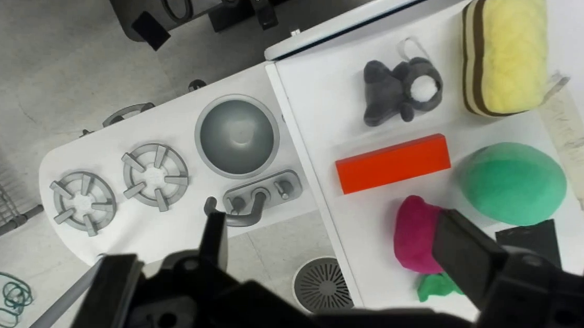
[request] How wide is the red block located at <394, 164>, for grasping purposes (millimeters)?
[reply] about 31 millimetres
[request] Estimate the physical length of the red block located at <394, 164> from the picture. (in millimeters)
[reply] about 91 millimetres
[request] distance camera the beetroot plushy located at <415, 235>
(in millimeters)
[reply] about 318 millimetres
[request] When you look at this photo, can you tell me which of the two, the sink located at <237, 136> or the green plush ball located at <515, 183>, is positioned farther away from the camera that took it?
[reply] the sink
